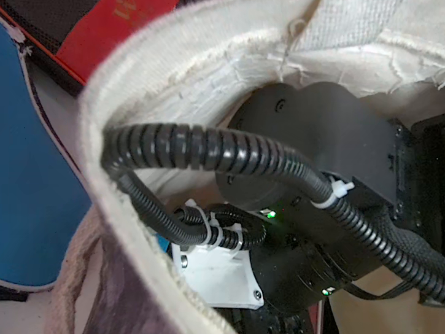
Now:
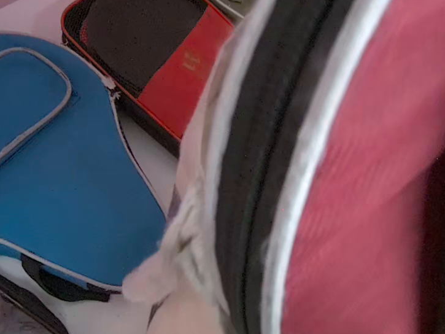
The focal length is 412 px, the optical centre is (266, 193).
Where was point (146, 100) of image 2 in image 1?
[67, 56]
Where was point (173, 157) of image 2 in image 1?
hidden
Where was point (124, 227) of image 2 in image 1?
[40, 214]
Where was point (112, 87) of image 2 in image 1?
[22, 40]
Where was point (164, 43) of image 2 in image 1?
out of view
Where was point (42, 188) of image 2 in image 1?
out of view
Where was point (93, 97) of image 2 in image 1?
out of view
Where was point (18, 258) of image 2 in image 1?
out of view
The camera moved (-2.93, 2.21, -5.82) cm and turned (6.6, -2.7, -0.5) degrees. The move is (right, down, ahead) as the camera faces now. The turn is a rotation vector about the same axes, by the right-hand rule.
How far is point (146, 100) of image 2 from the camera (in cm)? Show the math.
In image 1: (67, 56)
Lens distortion: small, but non-square pixels can throw off triangulation
Depth ≈ 44.1 cm
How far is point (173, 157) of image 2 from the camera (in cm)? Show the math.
In image 1: hidden, so can't triangulate
Depth ≈ 46.2 cm
